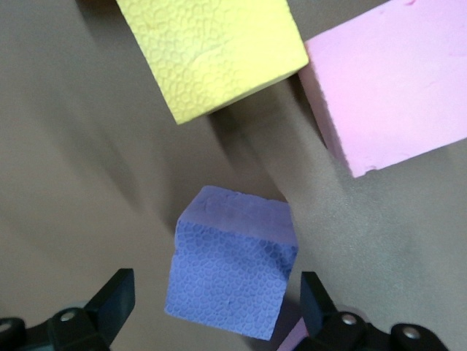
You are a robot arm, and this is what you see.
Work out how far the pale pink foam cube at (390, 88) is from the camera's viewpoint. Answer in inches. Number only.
4.3
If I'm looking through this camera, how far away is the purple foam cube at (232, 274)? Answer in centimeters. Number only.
14.0
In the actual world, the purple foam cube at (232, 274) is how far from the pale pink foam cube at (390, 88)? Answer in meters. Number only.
0.108
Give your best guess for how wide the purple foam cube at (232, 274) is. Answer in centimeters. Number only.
5.8
